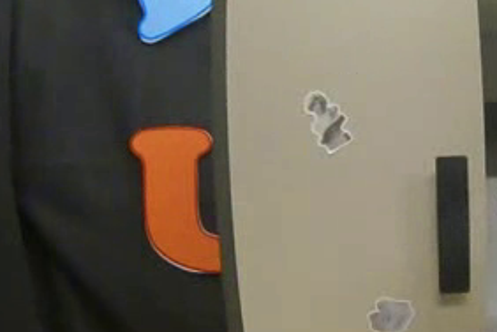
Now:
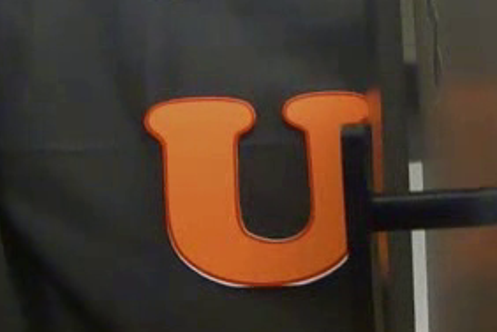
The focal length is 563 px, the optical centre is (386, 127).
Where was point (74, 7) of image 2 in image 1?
[79, 55]
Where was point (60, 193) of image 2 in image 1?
[69, 195]
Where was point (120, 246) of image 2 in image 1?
[112, 235]
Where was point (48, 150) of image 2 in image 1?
[60, 163]
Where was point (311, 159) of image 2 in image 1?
hidden
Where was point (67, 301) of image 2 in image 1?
[72, 276]
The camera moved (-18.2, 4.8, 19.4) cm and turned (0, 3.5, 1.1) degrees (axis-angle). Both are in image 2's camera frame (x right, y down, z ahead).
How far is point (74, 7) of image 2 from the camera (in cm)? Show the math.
Same point in image 1: (79, 55)
Lens distortion: too large to triangulate
Depth ≈ 66.2 cm
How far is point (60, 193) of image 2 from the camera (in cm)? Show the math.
Same point in image 1: (69, 195)
Lens distortion: too large to triangulate
Depth ≈ 65.1 cm
